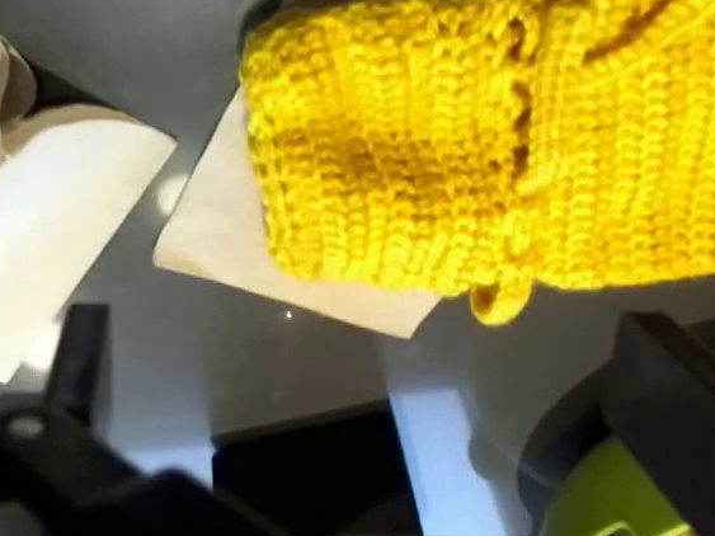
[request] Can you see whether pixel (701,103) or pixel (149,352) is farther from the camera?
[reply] That would be pixel (149,352).
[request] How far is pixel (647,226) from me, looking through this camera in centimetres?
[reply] The camera is 39.8 cm from pixel (647,226).
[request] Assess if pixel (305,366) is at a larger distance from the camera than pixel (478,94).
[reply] Yes.
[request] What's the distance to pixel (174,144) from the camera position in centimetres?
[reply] The depth is 35.7 cm.
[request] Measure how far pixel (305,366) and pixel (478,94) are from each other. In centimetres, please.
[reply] About 17.2 cm apart.
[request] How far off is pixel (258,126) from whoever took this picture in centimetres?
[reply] 33.4 cm or so.
